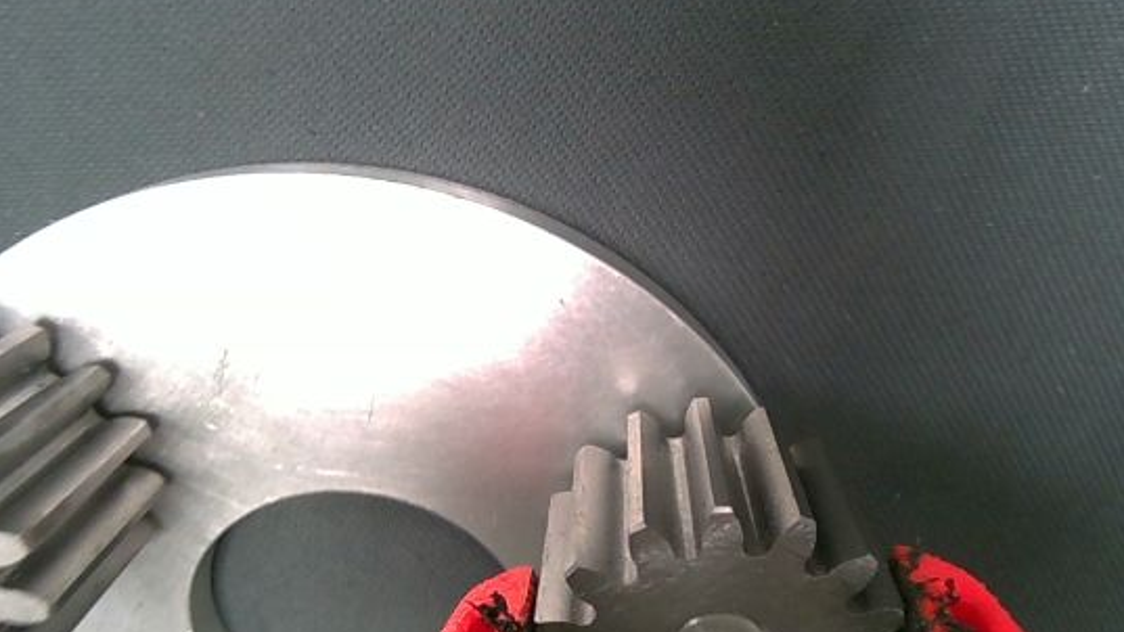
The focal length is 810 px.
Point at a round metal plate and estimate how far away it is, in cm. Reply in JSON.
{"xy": [402, 335], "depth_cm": 10.2}
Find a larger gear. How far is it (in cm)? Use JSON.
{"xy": [708, 616], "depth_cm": 9.0}
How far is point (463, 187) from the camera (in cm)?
10.1
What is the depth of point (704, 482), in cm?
8.4
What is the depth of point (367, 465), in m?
0.110
